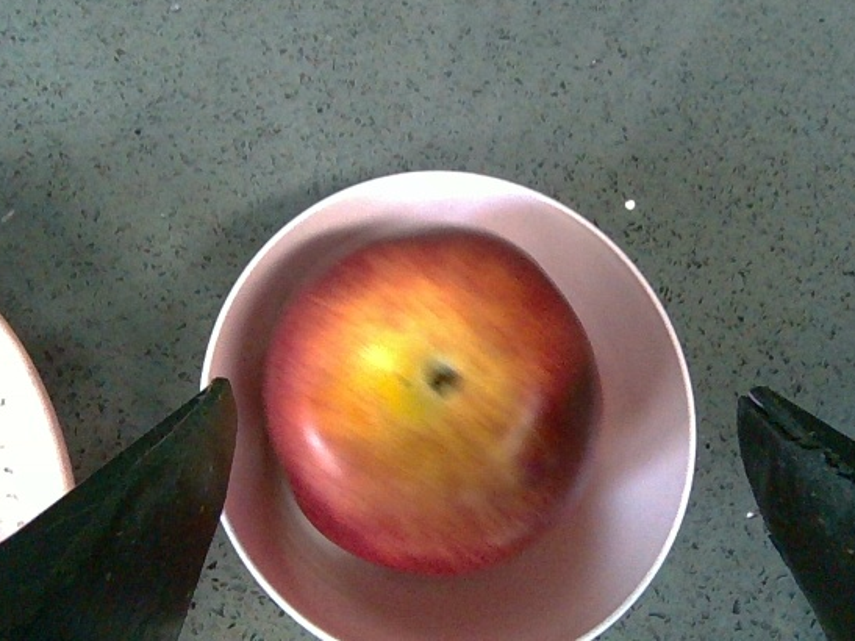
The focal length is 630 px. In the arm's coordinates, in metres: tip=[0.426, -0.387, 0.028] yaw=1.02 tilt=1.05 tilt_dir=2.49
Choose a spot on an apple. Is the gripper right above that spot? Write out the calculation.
Apple: pixel (430, 383)
Where the gripper would land: (459, 429)
Error right in the picture ~ -0.005 m
Error up in the picture ~ 0.009 m
Picture right, in the arm's axes = (cos(yaw), sin(yaw)) = (cos(1.02), sin(1.02)) = (0.523, 0.852)
Picture up, in the arm's axes = (-sin(yaw), cos(yaw)) = (-0.852, 0.523)
Move = error right * picture right + error up * picture up = -0.005 * (0.523, 0.852) + 0.009 * (-0.852, 0.523) = (-0.010, 0.000) m
Goal = tip + move = (0.426, -0.387) + (-0.010, 0.000) = (0.416, -0.387) m
Distance to move = sqrt((-0.010)**2 + 0.000**2) = 0.010 m
Lined up (within 0.02 m)? 0.010 < 0.02, so yes
